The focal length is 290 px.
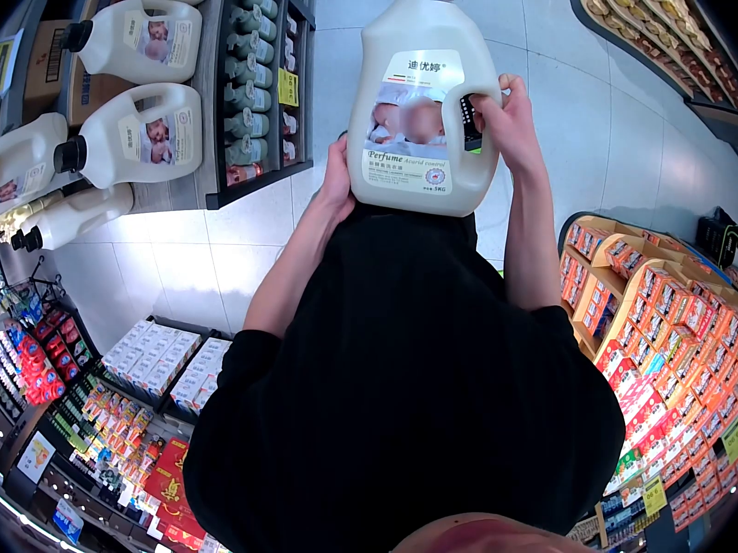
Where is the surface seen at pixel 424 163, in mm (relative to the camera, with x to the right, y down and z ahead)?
(73, -147, 344)

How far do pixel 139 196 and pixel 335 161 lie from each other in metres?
0.65

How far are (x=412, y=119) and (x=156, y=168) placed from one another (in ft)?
1.50

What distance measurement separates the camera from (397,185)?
0.39 meters

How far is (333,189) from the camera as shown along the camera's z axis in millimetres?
395

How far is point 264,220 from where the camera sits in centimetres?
150.8

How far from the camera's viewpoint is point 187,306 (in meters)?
1.90

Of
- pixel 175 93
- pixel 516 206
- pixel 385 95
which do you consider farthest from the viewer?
pixel 175 93

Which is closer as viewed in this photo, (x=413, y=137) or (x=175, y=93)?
(x=413, y=137)

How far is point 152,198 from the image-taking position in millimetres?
589

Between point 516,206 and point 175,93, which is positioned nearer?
point 516,206

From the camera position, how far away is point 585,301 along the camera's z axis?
1157 mm

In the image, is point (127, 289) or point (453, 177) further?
point (127, 289)

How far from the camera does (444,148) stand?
1.051ft

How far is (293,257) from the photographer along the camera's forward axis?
415 millimetres

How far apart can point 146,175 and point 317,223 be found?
344mm

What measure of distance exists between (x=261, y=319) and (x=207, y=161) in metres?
0.42

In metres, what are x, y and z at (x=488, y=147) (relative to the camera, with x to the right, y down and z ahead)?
(0.170, -0.181, 0.346)

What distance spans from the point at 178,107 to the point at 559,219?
1.76m

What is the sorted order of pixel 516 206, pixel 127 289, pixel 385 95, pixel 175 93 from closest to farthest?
pixel 385 95 → pixel 516 206 → pixel 175 93 → pixel 127 289

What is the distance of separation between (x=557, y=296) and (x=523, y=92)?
0.957 ft

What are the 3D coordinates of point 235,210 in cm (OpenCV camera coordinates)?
(-77.8, -39.1, 150.1)

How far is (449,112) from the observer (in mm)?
285
